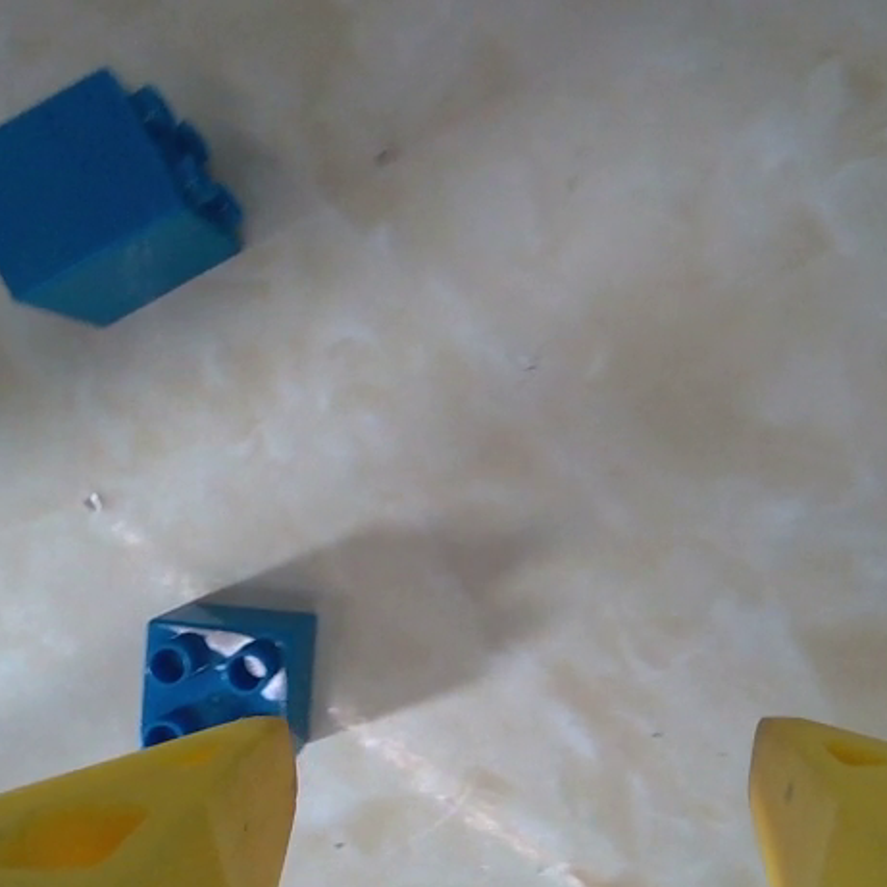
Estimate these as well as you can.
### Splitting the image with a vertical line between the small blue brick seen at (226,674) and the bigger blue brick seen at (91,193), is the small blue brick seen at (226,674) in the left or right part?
right

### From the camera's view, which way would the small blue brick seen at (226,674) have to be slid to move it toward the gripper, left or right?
right

